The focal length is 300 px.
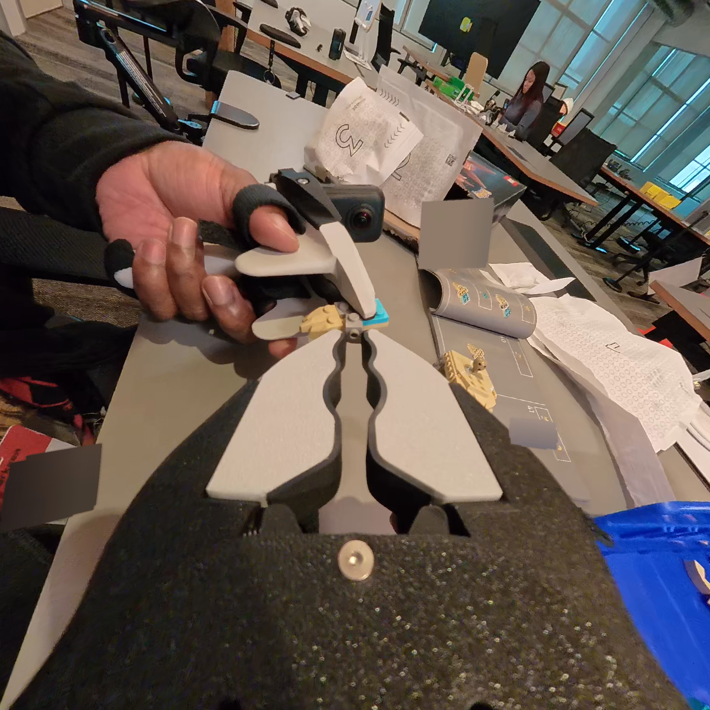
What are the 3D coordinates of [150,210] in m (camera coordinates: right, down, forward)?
(-0.128, -0.090, 0.186)

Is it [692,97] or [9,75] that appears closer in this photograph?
[9,75]

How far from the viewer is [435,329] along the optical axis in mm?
321

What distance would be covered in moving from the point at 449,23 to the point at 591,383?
6256 millimetres

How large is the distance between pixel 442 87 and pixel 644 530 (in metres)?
4.264

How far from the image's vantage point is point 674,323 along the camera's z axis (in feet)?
4.499

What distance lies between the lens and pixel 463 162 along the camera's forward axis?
0.385 m

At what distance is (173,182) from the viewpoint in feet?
0.586

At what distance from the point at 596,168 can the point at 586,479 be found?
3.552 meters

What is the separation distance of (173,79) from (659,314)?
556.1cm

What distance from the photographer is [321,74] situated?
1.521m

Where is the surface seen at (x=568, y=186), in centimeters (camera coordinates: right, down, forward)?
(161.5, -127.4, 225.3)

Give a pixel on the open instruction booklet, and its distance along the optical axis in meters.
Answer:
(499, 338), 0.358 meters

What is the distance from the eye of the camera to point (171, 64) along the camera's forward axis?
2.757 metres

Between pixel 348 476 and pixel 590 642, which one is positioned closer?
pixel 590 642

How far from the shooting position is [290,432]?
77mm

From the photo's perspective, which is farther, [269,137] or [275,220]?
[269,137]

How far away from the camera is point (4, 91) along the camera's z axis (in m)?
0.169
